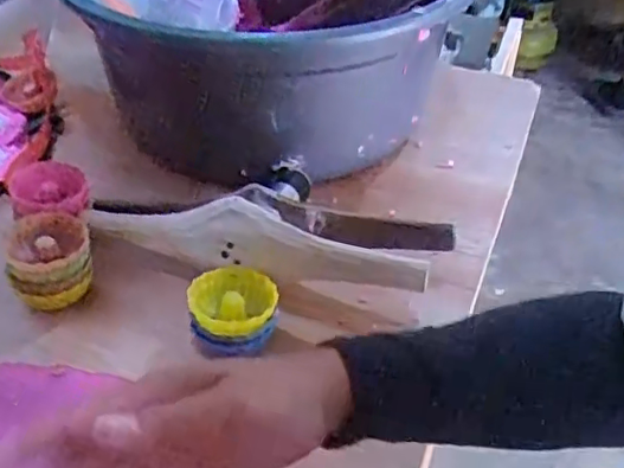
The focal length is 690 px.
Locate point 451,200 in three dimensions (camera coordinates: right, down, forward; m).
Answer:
(0.133, -0.032, 0.664)

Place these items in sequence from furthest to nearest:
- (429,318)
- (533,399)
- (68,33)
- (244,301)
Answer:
(68,33) → (429,318) → (244,301) → (533,399)

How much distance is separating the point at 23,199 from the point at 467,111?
1.466ft

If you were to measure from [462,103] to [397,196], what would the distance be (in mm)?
140

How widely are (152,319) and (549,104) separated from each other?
2140 millimetres

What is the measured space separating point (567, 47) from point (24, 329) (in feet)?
7.519

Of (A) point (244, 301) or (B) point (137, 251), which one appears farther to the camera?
(B) point (137, 251)

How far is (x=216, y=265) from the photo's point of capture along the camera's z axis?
20.60 inches

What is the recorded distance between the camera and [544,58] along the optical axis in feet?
7.797

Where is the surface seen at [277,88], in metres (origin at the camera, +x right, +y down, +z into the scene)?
(-0.029, -0.119, 0.561)

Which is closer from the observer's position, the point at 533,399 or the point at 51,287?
the point at 533,399

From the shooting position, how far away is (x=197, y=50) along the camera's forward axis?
532 millimetres

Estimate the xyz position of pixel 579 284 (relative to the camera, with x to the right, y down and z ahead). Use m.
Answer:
(0.677, 0.129, 1.774)

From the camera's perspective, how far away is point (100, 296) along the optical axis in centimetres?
51.6

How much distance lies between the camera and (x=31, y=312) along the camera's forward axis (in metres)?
0.511

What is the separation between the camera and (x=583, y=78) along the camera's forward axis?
2417 mm

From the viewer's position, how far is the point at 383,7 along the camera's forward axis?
33.06 inches

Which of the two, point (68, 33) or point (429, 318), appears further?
point (68, 33)

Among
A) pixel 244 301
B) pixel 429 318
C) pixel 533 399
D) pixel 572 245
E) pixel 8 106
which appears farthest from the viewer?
pixel 572 245

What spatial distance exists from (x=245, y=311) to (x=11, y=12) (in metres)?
0.571

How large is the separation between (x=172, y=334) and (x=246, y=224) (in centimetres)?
10.0

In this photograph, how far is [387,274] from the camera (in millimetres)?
484

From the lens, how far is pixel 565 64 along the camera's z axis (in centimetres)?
239.1
